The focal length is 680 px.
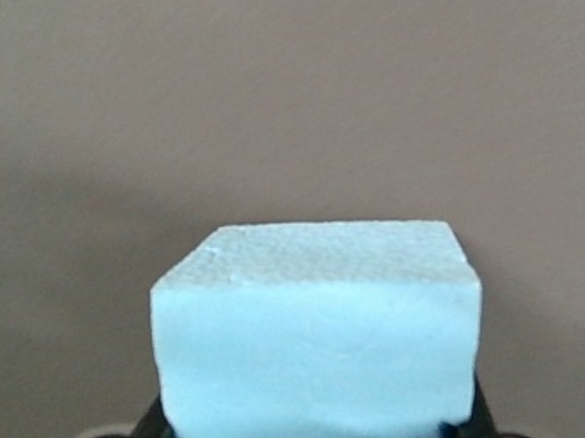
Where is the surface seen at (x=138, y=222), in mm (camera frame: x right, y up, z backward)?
(-42, -1, -195)

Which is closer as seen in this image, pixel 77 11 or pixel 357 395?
pixel 357 395

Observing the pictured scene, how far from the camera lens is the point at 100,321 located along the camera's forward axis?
0.200 m

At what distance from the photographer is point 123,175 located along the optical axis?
0.193 metres

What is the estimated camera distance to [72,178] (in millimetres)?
195

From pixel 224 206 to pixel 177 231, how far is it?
1.5 centimetres

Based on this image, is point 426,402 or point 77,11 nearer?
point 426,402

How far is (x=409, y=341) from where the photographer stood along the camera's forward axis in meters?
0.121

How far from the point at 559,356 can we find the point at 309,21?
117mm

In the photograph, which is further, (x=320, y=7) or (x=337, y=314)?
(x=320, y=7)

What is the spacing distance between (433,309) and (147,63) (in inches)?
4.37

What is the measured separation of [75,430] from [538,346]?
0.440 feet

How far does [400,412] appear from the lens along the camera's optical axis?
0.124 meters

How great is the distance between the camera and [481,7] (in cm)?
17.6

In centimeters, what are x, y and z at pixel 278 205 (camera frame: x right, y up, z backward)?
(-0.4, 0.4, -19.0)

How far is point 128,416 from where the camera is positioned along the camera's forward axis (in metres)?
0.203

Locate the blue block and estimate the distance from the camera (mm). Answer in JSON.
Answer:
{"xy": [316, 391], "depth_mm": 124}

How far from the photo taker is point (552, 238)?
183mm
